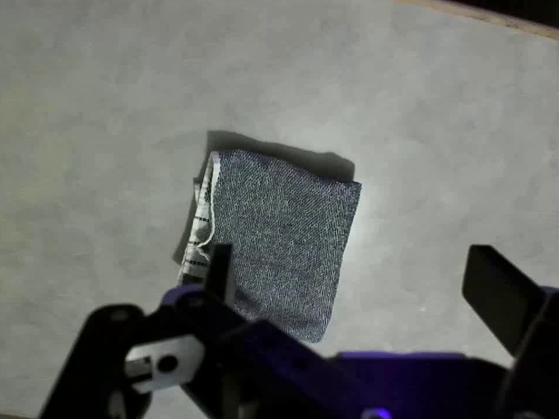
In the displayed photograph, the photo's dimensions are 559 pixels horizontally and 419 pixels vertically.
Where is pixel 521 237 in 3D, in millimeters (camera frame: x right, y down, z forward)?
(342, 39, 611)

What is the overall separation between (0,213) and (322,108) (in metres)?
0.447

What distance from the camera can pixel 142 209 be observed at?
56.9 centimetres

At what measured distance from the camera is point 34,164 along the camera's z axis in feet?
1.773

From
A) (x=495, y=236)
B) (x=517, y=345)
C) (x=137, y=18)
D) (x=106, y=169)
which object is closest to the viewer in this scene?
(x=517, y=345)

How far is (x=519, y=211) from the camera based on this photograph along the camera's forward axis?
59.4 cm

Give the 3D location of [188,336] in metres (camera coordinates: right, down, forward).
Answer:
(-0.023, 0.032, 0.108)

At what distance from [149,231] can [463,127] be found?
431mm

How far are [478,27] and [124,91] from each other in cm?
41.8

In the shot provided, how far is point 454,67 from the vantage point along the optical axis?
51.0 centimetres

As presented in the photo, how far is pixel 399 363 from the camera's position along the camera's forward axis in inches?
3.70

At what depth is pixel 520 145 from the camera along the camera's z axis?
55.4 cm

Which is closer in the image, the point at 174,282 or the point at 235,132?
the point at 235,132

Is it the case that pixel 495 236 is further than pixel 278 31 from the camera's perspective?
Yes

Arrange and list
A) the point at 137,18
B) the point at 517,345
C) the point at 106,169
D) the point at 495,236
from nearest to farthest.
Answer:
the point at 517,345, the point at 137,18, the point at 106,169, the point at 495,236

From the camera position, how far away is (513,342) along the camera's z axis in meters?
0.132

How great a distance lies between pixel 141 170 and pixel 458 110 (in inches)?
15.93

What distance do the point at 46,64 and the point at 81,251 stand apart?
247 millimetres

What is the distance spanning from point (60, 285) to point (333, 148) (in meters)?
0.435

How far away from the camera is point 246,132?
53.2cm

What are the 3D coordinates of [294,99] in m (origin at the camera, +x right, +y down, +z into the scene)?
(0.018, -0.133, 0.518)

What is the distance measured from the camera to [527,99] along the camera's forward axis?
1.737 feet

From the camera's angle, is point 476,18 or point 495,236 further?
point 495,236
